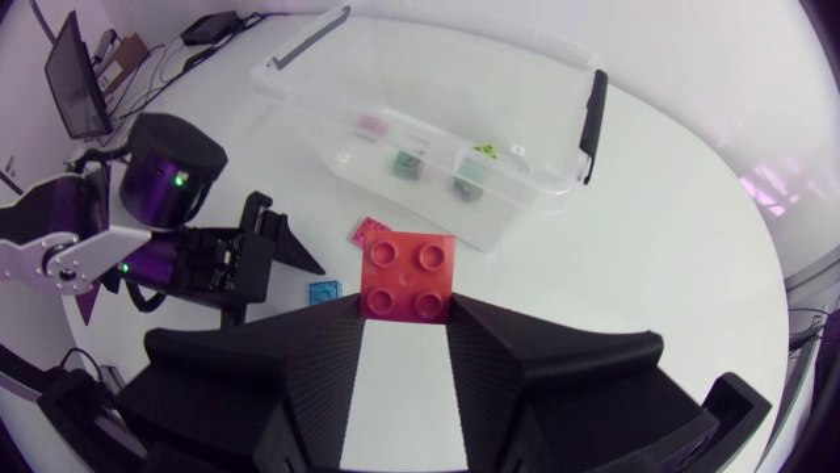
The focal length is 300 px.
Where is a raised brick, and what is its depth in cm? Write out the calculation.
Pixel: (410, 279)
Opposite edges: (362, 274), (452, 280)
Size in pixels = sqrt((452 - 362)^2 + (280 - 274)^2) = 90 px
Actual size ≈ 3.0 cm
Distance from the camera = focal length * actual size / size in pixels = 300 * 3.0 / 90 = 10.0 cm
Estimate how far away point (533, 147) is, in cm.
34.3
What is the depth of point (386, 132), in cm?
18.1
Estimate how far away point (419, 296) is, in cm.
9.6
